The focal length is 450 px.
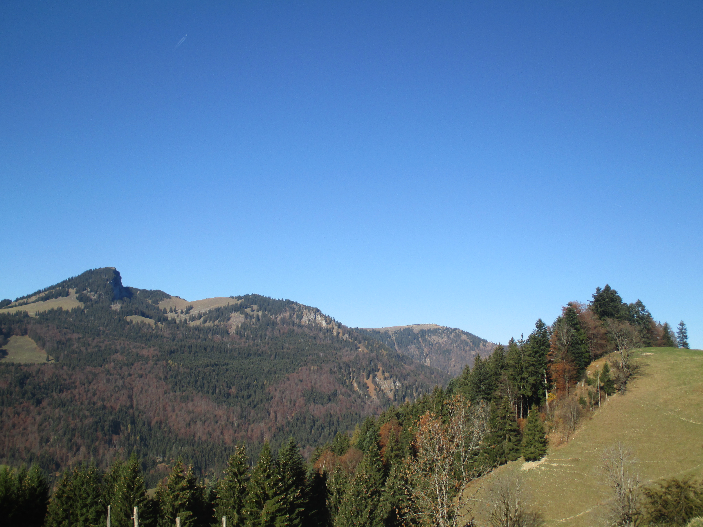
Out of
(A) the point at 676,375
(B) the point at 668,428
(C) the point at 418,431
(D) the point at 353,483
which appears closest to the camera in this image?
(C) the point at 418,431

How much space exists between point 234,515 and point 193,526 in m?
5.57

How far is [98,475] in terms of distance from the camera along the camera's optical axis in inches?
2921

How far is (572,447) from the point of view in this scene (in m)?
60.7

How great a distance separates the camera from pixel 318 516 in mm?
58156

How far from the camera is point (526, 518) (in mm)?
45156

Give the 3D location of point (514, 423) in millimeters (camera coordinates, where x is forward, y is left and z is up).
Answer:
(66625, -24231, -23821)

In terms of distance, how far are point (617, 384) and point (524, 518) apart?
38.8 meters

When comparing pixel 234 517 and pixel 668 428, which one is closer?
pixel 234 517

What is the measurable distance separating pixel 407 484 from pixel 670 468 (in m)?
28.9

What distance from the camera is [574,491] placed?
49.8 meters

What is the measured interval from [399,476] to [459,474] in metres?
12.0

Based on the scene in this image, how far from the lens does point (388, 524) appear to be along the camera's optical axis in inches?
2119

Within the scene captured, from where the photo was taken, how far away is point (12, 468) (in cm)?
6238

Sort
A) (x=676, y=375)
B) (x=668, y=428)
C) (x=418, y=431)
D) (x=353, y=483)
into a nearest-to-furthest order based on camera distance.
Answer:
(x=418, y=431) → (x=353, y=483) → (x=668, y=428) → (x=676, y=375)

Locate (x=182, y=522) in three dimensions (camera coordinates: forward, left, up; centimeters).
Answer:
(4475, 1696, -2597)

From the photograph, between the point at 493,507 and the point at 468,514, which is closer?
the point at 493,507

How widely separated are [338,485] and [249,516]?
21.3 metres

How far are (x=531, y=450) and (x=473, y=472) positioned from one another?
3263cm

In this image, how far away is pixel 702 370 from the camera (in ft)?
236

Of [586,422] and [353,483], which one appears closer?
[353,483]

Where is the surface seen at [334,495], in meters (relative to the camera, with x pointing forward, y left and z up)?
(59.97, 2.24, -31.18)

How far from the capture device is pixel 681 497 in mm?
41062
